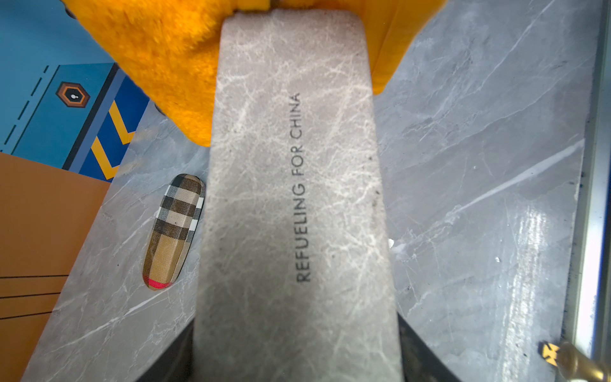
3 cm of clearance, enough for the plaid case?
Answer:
no
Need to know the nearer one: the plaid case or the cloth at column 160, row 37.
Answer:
cloth
